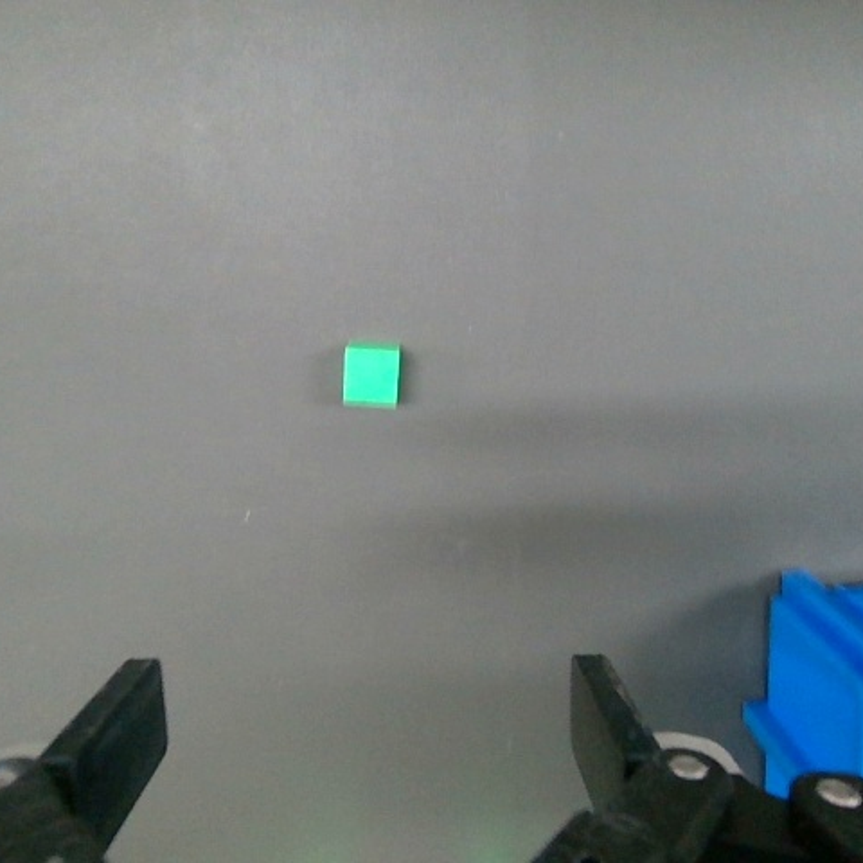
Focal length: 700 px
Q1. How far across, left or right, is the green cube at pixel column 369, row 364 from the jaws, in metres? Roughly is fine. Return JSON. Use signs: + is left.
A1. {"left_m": 0.02}

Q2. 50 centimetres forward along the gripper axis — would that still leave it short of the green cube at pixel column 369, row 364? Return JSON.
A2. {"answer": false}

